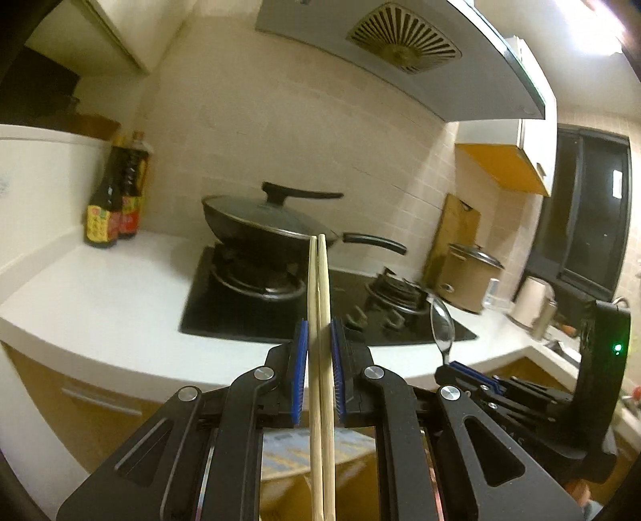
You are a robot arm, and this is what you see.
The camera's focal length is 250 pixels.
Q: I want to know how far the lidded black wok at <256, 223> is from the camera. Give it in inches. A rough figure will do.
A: 16
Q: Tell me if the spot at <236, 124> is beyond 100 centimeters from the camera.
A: No.
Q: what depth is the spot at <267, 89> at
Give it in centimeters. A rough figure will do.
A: 64
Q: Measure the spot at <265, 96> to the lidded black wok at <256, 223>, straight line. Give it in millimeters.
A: 540
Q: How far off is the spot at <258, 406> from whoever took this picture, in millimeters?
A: 66
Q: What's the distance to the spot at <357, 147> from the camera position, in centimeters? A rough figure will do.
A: 81
